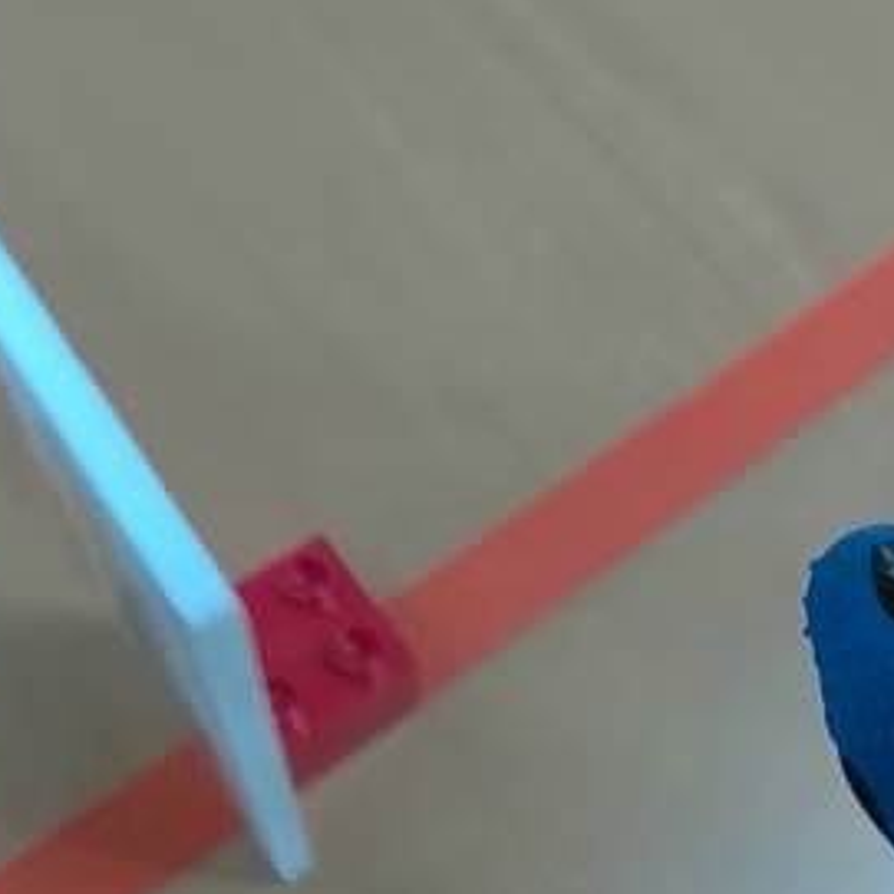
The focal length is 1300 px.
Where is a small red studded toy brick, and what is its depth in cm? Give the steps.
Position in the image: (338, 668)
Endpoints: (263, 567), (367, 739)
Size in pixels = sqrt((367 - 263)^2 + (739 - 567)^2) = 201 px
Actual size: about 3.7 cm
Distance from the camera = focal length * actual size / size in pixels = 1300 * 3.7 / 201 = 23.9 cm
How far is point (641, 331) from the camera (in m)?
0.267
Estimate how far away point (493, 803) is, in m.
0.227
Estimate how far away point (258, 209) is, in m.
0.282
